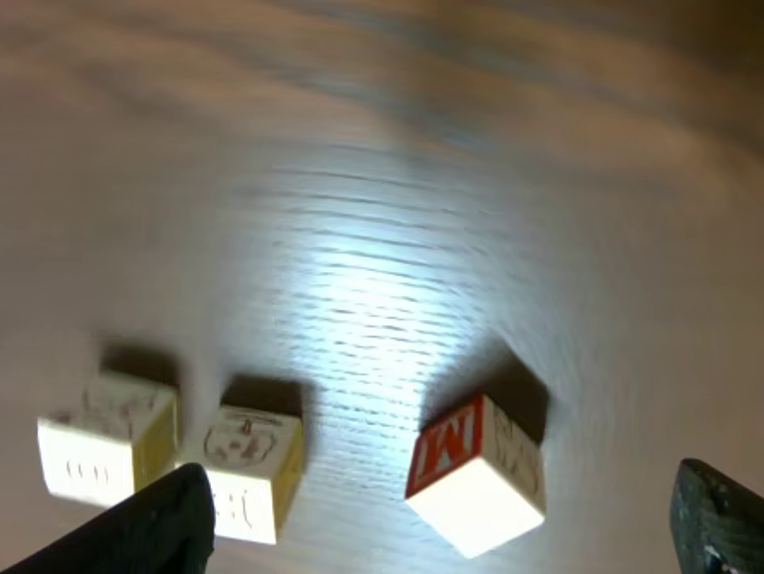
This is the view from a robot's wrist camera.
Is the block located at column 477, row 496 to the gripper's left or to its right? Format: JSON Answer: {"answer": "right"}
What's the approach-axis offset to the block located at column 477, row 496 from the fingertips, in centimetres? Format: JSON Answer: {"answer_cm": 5.1}
